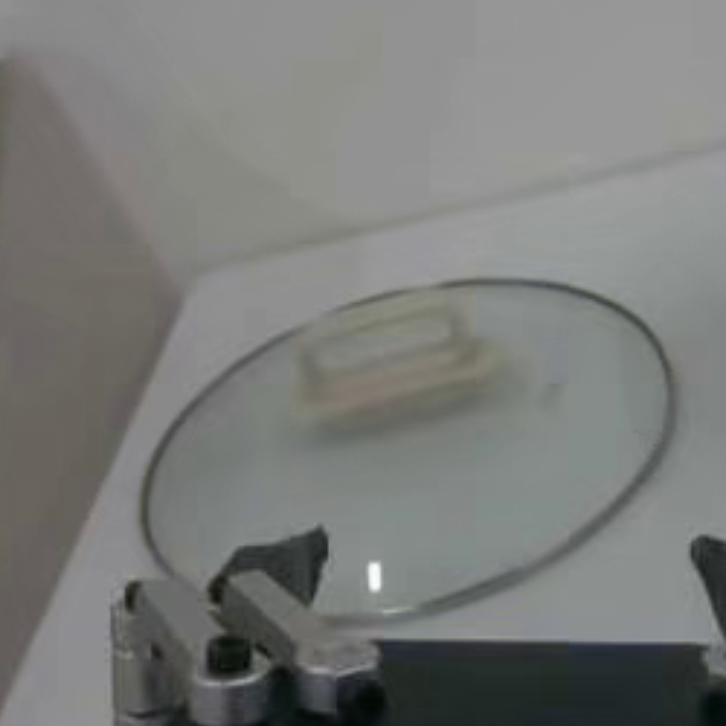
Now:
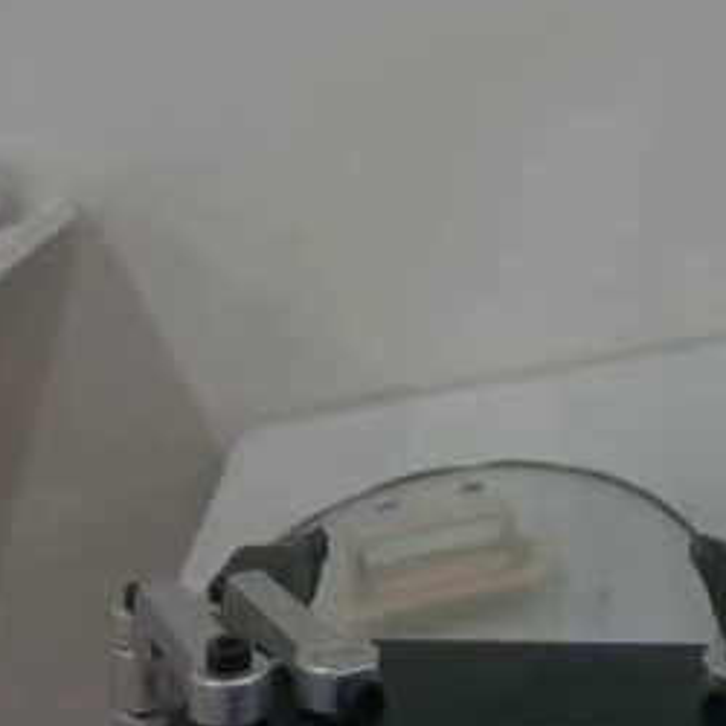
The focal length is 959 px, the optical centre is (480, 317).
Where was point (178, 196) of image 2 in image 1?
[111, 29]
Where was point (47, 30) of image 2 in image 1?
out of view
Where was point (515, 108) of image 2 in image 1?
out of view
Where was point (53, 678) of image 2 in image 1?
[29, 536]
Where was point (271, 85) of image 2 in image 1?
out of view
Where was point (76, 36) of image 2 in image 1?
out of view
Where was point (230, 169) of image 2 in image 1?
out of view
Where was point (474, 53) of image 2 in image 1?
out of view
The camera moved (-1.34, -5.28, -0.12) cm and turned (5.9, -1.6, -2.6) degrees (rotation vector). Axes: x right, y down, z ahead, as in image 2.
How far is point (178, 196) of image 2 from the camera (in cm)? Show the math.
Same point in image 1: (111, 29)
Lens distortion: small
Without the rotation = (111, 29) rotated by (-5.9, 1.6, 2.6) degrees = (161, 121)
Parallax in y = 121 - 196 = -75 px
Pixels from centre = 121 - 317 = -196 px
Depth = (focal length * move down - pixels from centre * move ahead) / parallax = (959 * (-5.28) - (-196) * (-0.12)) / (-75) = (-5063.52 - 23.52) / (-75) = -5087.04 / (-75) = 67.8 cm
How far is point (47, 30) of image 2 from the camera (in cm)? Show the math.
Same point in image 1: out of view, so can't triangulate
Estimated depth ~ 63.1 cm
